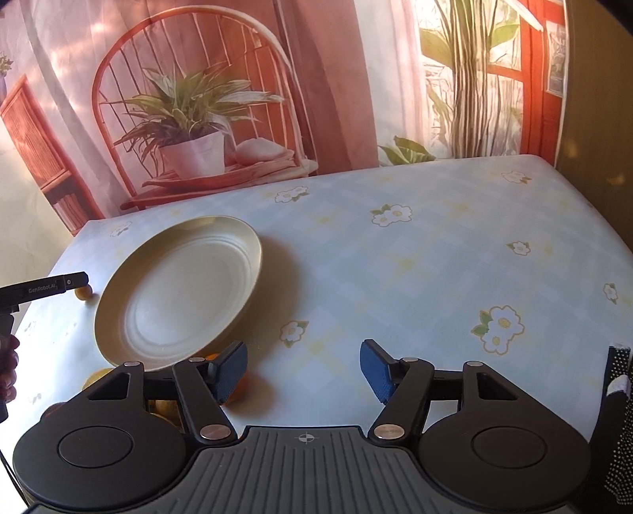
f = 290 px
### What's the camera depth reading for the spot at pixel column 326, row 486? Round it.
0.04m.

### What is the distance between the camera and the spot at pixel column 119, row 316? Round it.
0.28m.

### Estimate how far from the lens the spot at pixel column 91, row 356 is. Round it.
0.26m.

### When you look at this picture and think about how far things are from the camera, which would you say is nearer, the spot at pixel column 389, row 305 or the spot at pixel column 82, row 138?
The spot at pixel column 389, row 305.

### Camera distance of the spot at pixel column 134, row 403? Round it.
0.06m.

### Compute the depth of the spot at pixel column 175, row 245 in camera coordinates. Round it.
0.33m.

